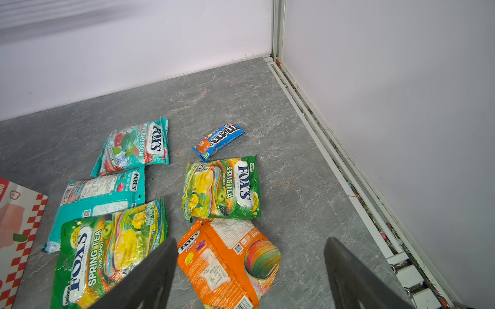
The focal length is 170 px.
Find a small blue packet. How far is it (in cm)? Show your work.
Location: (214, 142)
Endpoints: (198, 155), (236, 125)
Size in pixels = √((236 - 198)² + (155 - 125)²) = 48 px
True size ≈ 10.9 cm
Depth = focal length × true size / size in pixels = 170 × 10.9 / 48 = 38.6 cm
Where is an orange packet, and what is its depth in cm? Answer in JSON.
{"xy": [229, 259], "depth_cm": 25.3}
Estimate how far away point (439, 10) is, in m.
0.209
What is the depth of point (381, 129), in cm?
32.6
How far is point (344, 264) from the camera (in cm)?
7.3
